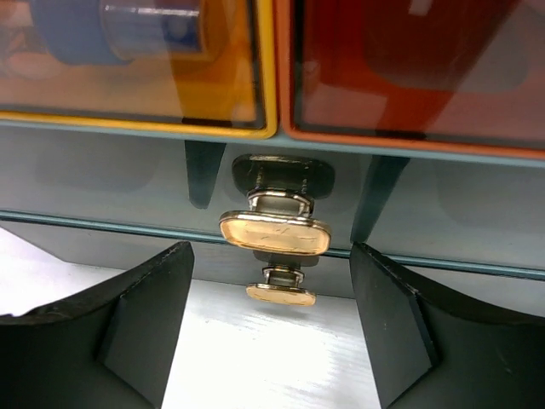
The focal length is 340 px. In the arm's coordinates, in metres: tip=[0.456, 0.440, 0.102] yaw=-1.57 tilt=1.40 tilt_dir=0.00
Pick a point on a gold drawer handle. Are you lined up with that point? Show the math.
Gold drawer handle: pixel (274, 233)
Going straight down, the gripper lands at: (269, 250)
Gap right in the image ≈ 0.003 m
Gap up in the image ≈ -0.008 m (measured in the arm's xy plane; from this camera angle, the point appears above the landing spot)
Image right, in the arm's axes = (cos(yaw), sin(yaw)) = (cos(-1.57), sin(-1.57)) = (0.001, -1.000)
Image up, in the arm's axes = (-sin(yaw), cos(yaw)) = (1.000, 0.001)
Move = gap right · image right + gap up · image up = 0.003 · (0.001, -1.000) + (-0.008) · (1.000, 0.001) = (-0.008, -0.003) m
New position = tip + move = (0.456, 0.440) + (-0.008, -0.003) = (0.448, 0.437) m
Distance to move = √((-0.008)² + (-0.003)²) = 0.009 m
Lined up (within 0.02 m)? 0.009 < 0.02, so yes
